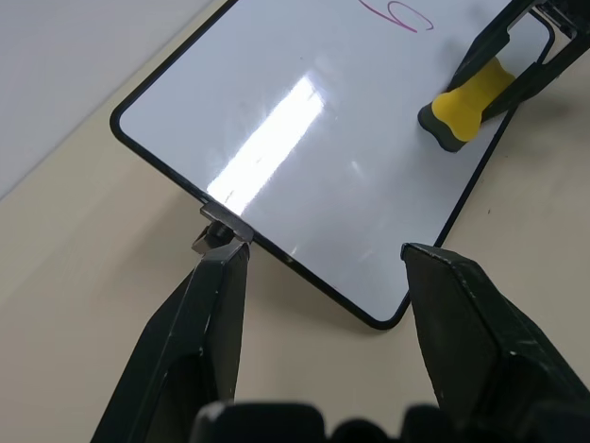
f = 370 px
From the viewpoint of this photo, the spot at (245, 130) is 20 cm away.
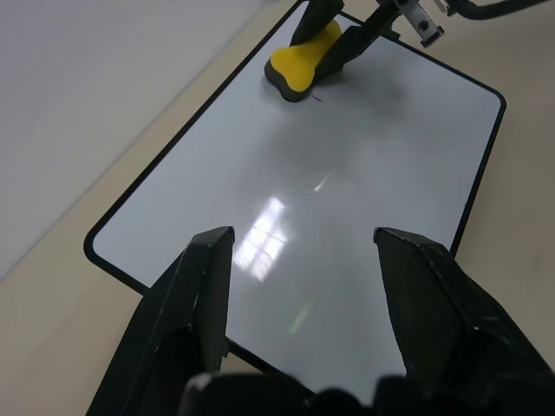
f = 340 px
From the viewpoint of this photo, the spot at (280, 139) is 23 cm away.
